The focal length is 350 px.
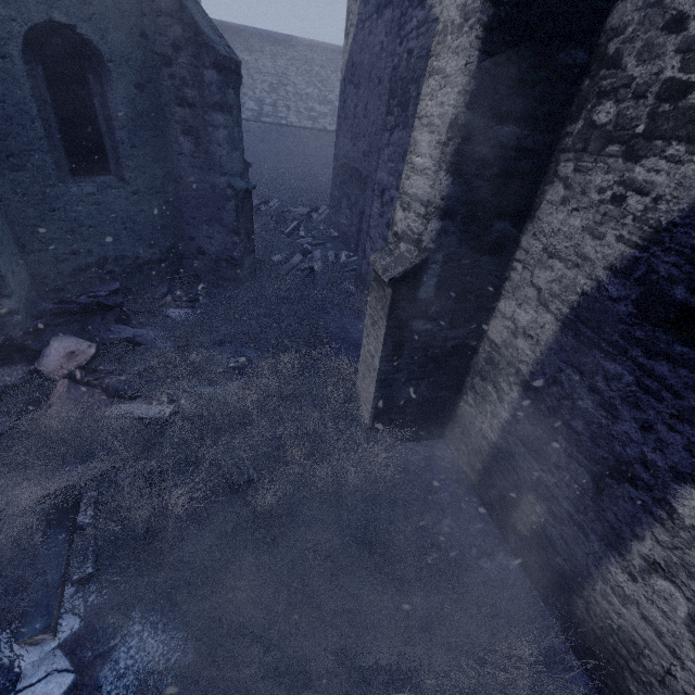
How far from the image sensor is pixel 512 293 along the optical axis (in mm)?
3387

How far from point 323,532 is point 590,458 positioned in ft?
7.38

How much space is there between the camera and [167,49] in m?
5.30

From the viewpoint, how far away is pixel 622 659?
2.48 meters

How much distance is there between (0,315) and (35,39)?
359 cm

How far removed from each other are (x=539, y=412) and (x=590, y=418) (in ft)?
1.60

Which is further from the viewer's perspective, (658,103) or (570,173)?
(570,173)

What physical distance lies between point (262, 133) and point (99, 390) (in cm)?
2898

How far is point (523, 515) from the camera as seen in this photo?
3344 mm

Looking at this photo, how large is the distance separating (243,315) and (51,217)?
309 centimetres

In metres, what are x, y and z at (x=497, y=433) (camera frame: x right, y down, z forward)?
(1.58, 0.91, 3.66)

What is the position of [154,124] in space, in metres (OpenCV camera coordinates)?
(-3.22, -3.72, 5.80)

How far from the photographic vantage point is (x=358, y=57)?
365 inches

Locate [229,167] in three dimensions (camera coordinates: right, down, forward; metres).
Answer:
(-2.09, -3.18, 6.15)

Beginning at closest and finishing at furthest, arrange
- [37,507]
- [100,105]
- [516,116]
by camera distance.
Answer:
[516,116]
[37,507]
[100,105]

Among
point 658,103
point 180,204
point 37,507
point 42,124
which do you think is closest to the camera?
point 658,103

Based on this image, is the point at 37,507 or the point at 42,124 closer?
the point at 37,507

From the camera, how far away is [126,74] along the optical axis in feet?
17.2

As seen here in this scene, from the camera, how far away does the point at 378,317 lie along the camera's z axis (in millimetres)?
3652

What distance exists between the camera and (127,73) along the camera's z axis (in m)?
5.24

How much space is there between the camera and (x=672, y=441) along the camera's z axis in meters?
2.14

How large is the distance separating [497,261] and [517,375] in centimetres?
112

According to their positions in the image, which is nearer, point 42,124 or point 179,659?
point 179,659
